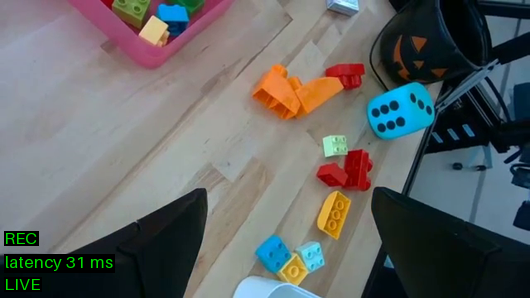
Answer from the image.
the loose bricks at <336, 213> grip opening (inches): 1.6
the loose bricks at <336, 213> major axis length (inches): 2.5
